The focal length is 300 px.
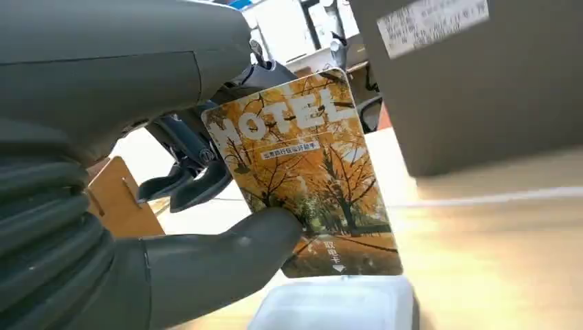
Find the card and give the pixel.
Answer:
(309, 171)

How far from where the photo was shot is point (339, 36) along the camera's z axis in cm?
185.7

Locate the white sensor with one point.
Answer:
[336,305]
